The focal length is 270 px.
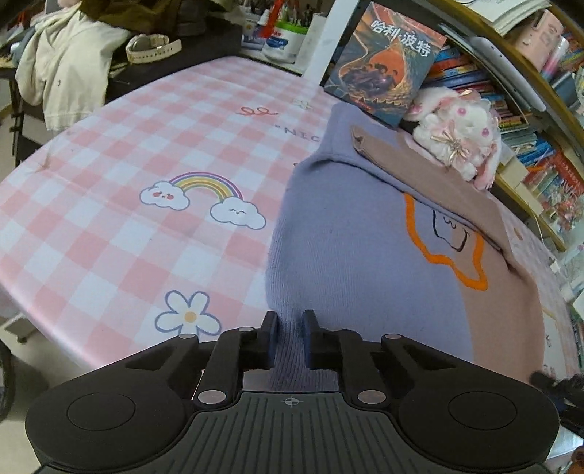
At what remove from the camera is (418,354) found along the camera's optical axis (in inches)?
3.23

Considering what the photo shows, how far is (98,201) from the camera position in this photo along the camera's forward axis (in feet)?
0.57

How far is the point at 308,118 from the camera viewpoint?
0.37 meters

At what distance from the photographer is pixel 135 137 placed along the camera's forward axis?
0.23 metres

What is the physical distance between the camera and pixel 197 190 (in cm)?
21.3

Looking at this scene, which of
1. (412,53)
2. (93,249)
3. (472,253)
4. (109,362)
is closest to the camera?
(109,362)

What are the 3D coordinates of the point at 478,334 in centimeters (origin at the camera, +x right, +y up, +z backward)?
(18.6, -8.3, -21.8)

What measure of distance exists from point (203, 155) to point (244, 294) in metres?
0.15

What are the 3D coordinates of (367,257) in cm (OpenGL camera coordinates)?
(6.0, -0.5, -21.6)

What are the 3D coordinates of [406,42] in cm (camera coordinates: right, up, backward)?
(21.4, 39.3, -36.8)

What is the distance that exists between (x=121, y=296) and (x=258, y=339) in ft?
0.33

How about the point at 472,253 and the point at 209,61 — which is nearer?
the point at 472,253

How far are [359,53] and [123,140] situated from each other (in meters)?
0.45

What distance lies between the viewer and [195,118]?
276 millimetres

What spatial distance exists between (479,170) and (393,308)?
0.46 m

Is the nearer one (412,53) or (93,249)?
(93,249)

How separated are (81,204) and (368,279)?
23.3cm

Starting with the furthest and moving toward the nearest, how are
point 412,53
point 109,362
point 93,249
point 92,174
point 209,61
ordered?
point 209,61 > point 412,53 > point 92,174 > point 93,249 > point 109,362

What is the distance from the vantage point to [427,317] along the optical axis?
19.8 cm

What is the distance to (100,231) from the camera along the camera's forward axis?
16.0 centimetres

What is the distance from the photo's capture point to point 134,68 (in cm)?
29.4

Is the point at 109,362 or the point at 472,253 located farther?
the point at 472,253

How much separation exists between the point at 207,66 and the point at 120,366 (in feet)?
1.66
